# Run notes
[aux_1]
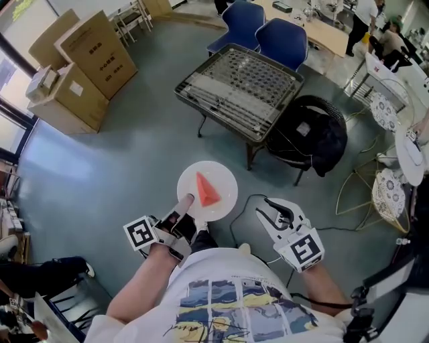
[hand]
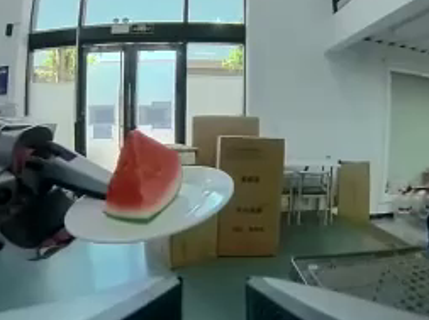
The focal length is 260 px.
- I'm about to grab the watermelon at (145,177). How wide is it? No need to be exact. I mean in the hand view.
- 0.05 m
